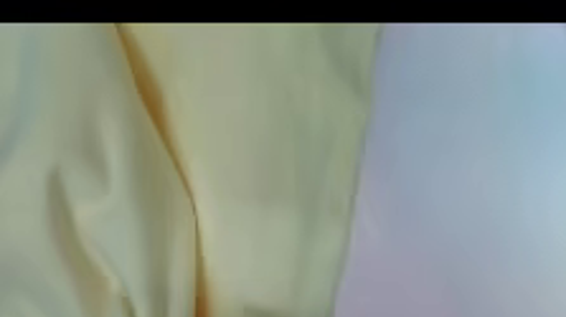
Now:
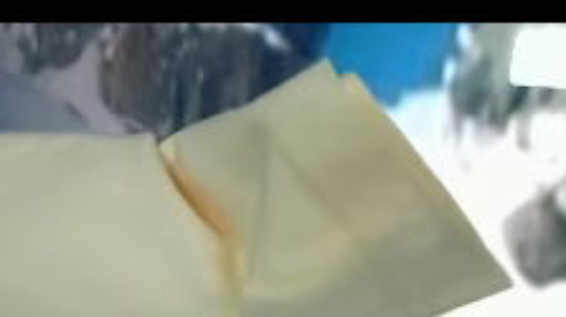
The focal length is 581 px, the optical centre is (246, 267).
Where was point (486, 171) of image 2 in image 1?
out of view
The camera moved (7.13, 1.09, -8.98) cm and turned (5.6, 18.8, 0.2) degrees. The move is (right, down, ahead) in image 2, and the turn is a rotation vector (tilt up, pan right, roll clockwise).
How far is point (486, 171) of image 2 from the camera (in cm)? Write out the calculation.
In image 1: out of view, so can't triangulate
Depth: about 19.0 cm
